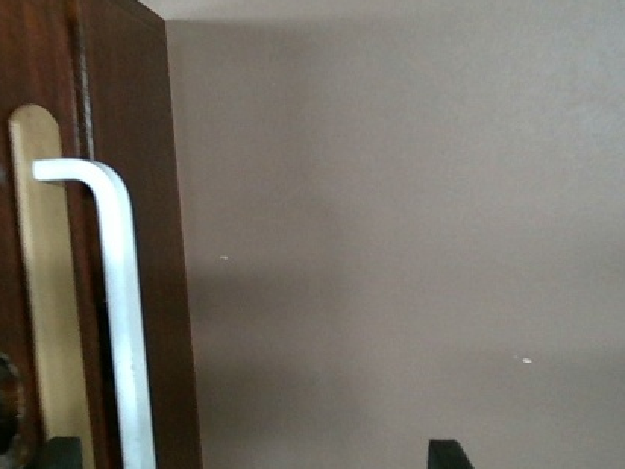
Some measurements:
Let me know the depth of pixel (x=260, y=354).
37.1 centimeters
Checking: how far is the handle at (x=129, y=378) from my camera right now? Answer null if you can't see it.
21.0 centimeters
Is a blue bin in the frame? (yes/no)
no
For pixel (x=50, y=164) and pixel (x=290, y=120), which is farther from the camera?
pixel (x=290, y=120)
